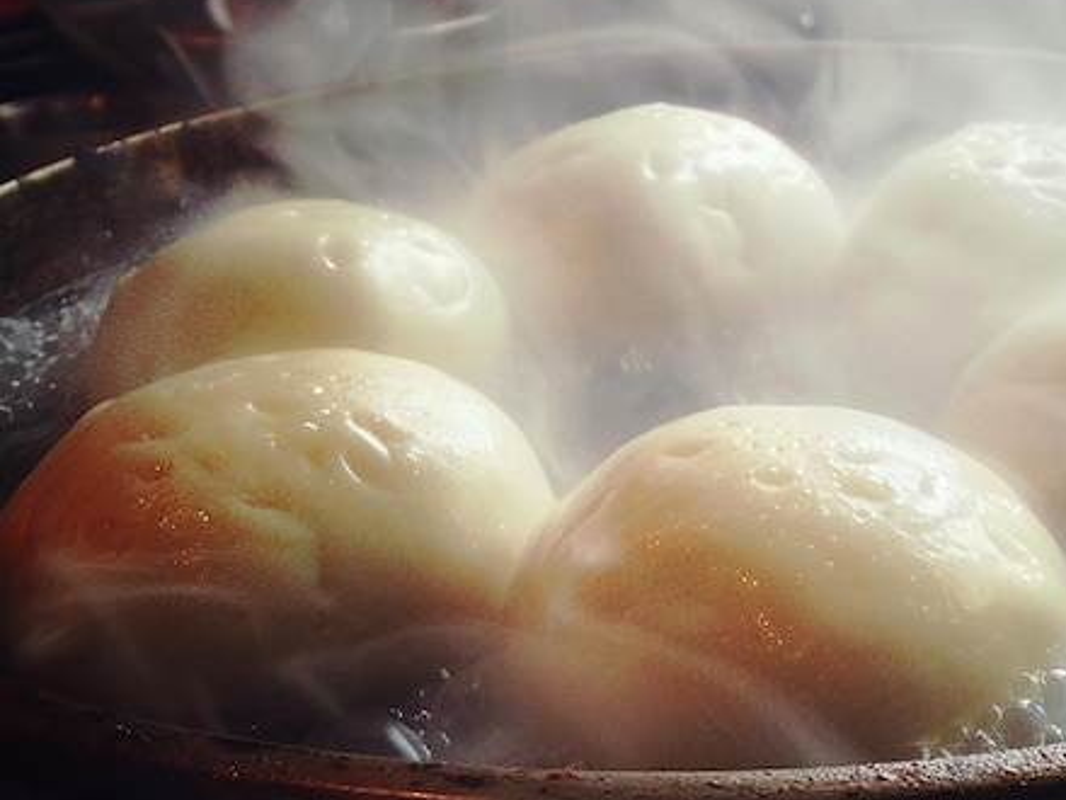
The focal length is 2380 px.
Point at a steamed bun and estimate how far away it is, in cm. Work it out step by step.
Position in the image: (783, 595)
Edge pixels: (512, 619), (1064, 570)
Apparent span = √((1064 − 512)² + (619 − 570)²) = 554 px
True span ≈ 8.2 cm
Depth = focal length × true span ÷ apparent span = 2380 × 8.2 ÷ 554 = 35.2 cm
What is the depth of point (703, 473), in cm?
36.7
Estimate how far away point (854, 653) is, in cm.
34.1
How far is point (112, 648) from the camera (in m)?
0.362
